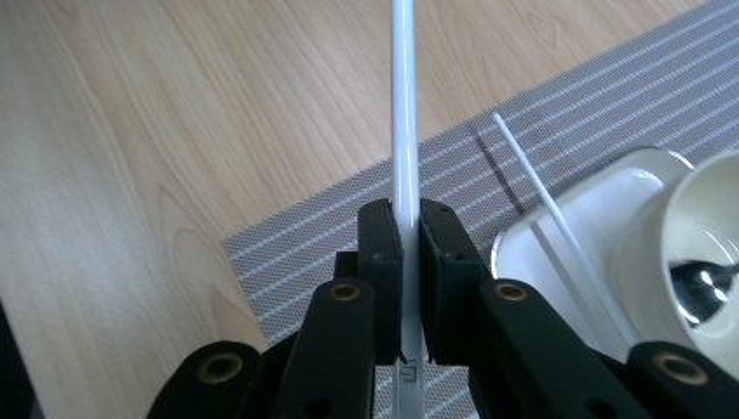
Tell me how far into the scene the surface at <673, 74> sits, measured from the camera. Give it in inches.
10.8 inches.
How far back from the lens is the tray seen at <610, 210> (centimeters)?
23.8 centimeters.
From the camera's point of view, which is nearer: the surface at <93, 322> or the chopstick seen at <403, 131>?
The chopstick seen at <403, 131>.
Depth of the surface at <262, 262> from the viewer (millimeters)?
221 millimeters.
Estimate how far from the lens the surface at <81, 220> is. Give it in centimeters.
22.1 centimeters.
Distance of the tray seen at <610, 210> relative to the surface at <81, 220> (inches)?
12.7 inches.
